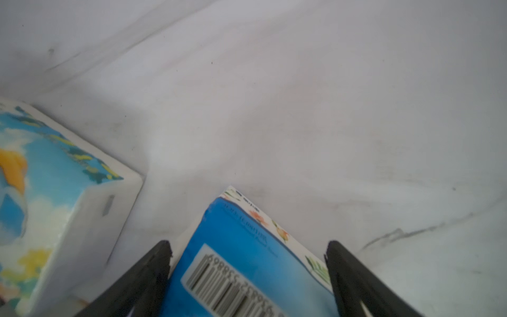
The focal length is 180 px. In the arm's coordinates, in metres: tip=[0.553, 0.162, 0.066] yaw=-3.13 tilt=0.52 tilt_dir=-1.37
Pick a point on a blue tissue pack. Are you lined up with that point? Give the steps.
Blue tissue pack: at (247, 274)
Going straight down, the gripper lands at: (248, 253)
Offset right in the picture ≈ 0.001 m
Offset up in the picture ≈ -0.001 m
Picture right, in the arm's axes = (cos(yaw), sin(yaw)) = (cos(-3.13), sin(-3.13)) = (-1.000, -0.012)
Picture up, in the arm's axes = (-sin(yaw), cos(yaw)) = (0.012, -1.000)
Move = offset right · picture right + offset up · picture up = 0.001 · (-1.000, -0.012) + (-0.001) · (0.012, -1.000) = (-0.001, 0.001) m
Target = tip + move = (0.553, 0.162) + (-0.001, 0.001) = (0.552, 0.163) m
Distance to move = √((-0.001)² + 0.001²) = 0.001 m
Lined up (within 0.02 m)? 0.001 < 0.02, so yes
